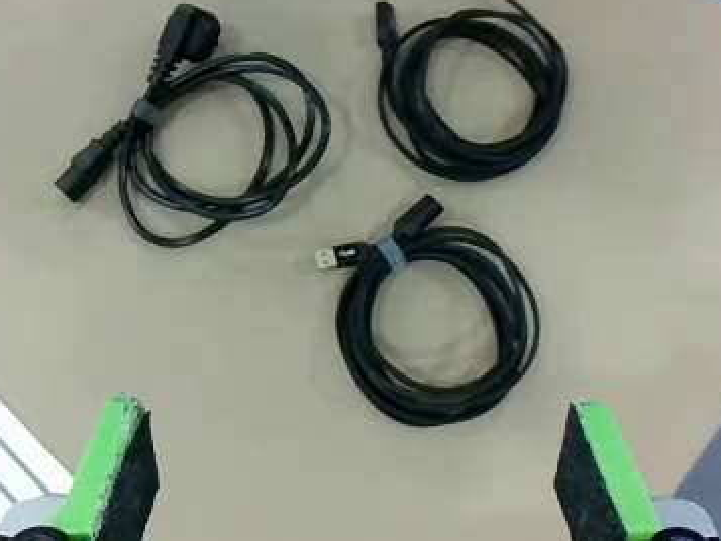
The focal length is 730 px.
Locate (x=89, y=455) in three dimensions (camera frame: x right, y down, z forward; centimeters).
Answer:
(-4.6, 3.2, 11.7)

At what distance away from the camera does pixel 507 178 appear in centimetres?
49.4

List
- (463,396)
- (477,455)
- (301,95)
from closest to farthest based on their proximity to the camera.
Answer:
1. (463,396)
2. (477,455)
3. (301,95)

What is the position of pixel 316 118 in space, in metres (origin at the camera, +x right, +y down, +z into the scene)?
(-0.030, -0.104, 0.491)

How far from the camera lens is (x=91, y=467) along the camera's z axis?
11.3 cm

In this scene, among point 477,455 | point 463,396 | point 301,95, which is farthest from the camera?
point 301,95

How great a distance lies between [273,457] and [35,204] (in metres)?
0.237

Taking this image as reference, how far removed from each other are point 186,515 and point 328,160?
0.253 m

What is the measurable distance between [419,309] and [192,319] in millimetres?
147

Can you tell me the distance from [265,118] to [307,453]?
22.4 centimetres

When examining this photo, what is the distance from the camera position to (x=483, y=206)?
49.0 centimetres

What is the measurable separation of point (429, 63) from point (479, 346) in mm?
201

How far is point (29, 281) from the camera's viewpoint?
46.2cm

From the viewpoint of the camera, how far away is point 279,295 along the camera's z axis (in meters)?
0.471

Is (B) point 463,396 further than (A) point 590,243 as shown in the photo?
No

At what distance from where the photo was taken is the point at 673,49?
20.51 inches

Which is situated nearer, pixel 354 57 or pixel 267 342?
pixel 267 342

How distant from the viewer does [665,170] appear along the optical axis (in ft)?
1.650

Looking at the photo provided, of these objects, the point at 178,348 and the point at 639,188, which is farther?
the point at 639,188

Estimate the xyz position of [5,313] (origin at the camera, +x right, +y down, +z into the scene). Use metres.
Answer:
(-0.241, 0.032, 0.457)

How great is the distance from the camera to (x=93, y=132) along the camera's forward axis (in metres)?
0.481

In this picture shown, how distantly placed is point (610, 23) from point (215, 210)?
0.331 meters

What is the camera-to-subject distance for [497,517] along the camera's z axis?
457 mm
